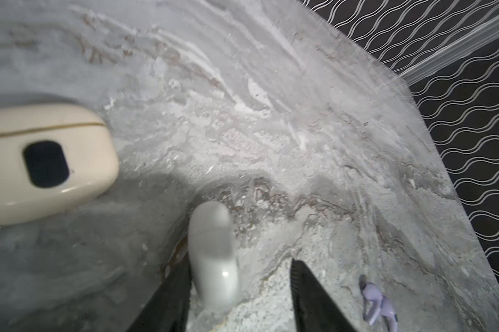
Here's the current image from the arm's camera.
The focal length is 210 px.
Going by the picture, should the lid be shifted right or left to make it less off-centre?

Right

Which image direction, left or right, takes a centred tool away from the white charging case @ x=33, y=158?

Right

